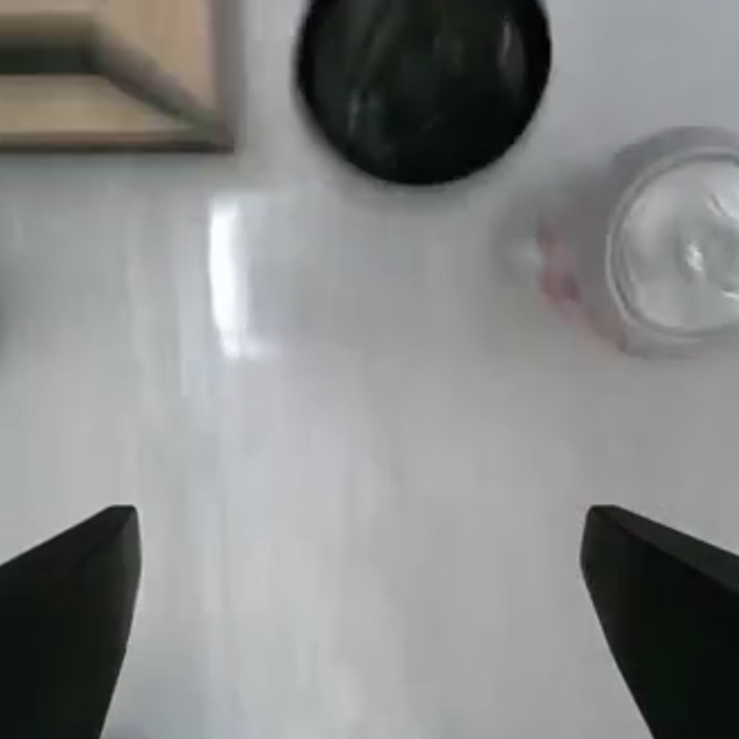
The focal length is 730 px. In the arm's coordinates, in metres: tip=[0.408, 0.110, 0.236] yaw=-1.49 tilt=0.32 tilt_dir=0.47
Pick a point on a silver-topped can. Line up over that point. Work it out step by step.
Silver-topped can: pixel (677, 228)
Spot straight below the gripper: (384, 425)
Error right in the picture ≈ 0.093 m
Error up in the picture ≈ 0.072 m
Picture right, in the arm's axes = (cos(yaw), sin(yaw)) = (cos(-1.49), sin(-1.49)) = (0.081, -0.997)
Picture up, in the arm's axes = (-sin(yaw), cos(yaw)) = (0.997, 0.081)
Move = error right × picture right + error up × picture up = 0.093 × (0.081, -0.997) + 0.072 × (0.997, 0.081) = (0.079, -0.087) m
Target = tip + move = (0.408, 0.110) + (0.079, -0.087) = (0.487, 0.023) m
Length of the move = √(0.079² + (-0.087)²) = 0.118 m
Lined up before moving (within 0.02 m)? 0.118 ≥ 0.02, so no
